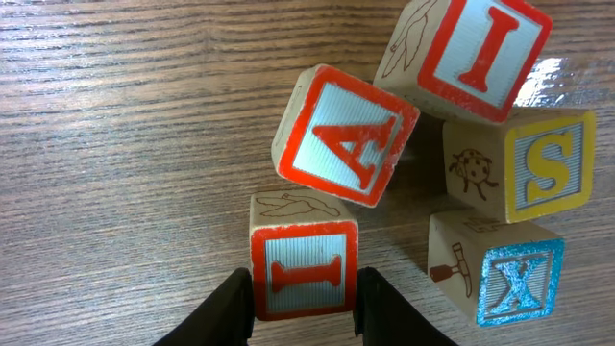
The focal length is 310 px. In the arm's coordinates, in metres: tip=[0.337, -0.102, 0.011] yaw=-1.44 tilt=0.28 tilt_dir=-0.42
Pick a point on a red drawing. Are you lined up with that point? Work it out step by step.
Red drawing: at (291, 277)
Spot straight below the gripper: (305, 284)
Offset right in the picture: about -0.004 m
Offset up in the picture: about 0.006 m
Picture right, in the arm's axes = (cos(yaw), sin(yaw)) = (cos(-1.44), sin(-1.44)) = (0.130, -0.991)
Picture up, in the arm's axes = (-sin(yaw), cos(yaw)) = (0.991, 0.130)
Move = offset right * picture right + offset up * picture up = -0.004 * (0.130, -0.991) + 0.006 * (0.991, 0.130) = (0.005, 0.005) m
New position = tip + move = (0.337, -0.102) + (0.005, 0.005) = (0.342, -0.097) m
Distance to move = sqrt(0.005^2 + 0.005^2) = 0.007 m
Lined up (within 0.02 m)? 0.007 < 0.02, so yes
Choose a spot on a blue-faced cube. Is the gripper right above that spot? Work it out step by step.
Blue-faced cube: at (494, 262)
Spot straight below the gripper: (305, 284)
Offset right in the picture: about 0.059 m
Offset up in the picture: about 0.005 m
Picture right, in the arm's axes = (cos(yaw), sin(yaw)) = (cos(-1.44), sin(-1.44)) = (0.130, -0.991)
Picture up, in the arm's axes = (-sin(yaw), cos(yaw)) = (0.991, 0.130)
Move = offset right * picture right + offset up * picture up = 0.059 * (0.130, -0.991) + 0.005 * (0.991, 0.130) = (0.013, -0.058) m
New position = tip + move = (0.337, -0.102) + (0.013, -0.058) = (0.350, -0.160) m
Distance to move = sqrt(0.013^2 + (-0.058)^2) = 0.059 m
Lined up (within 0.02 m)? 0.059 >= 0.02, so no
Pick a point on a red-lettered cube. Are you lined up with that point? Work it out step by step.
Red-lettered cube: at (466, 43)
Spot straight below the gripper: (305, 284)
Offset right in the picture: about 0.039 m
Offset up in the picture: about 0.068 m
Picture right, in the arm's axes = (cos(yaw), sin(yaw)) = (cos(-1.44), sin(-1.44)) = (0.130, -0.991)
Picture up, in the arm's axes = (-sin(yaw), cos(yaw)) = (0.991, 0.130)
Move = offset right * picture right + offset up * picture up = 0.039 * (0.130, -0.991) + 0.068 * (0.991, 0.130) = (0.072, -0.030) m
New position = tip + move = (0.337, -0.102) + (0.072, -0.030) = (0.409, -0.132) m
Distance to move = sqrt(0.072^2 + (-0.030)^2) = 0.078 m
Lined up (within 0.02 m)? 0.078 >= 0.02, so no
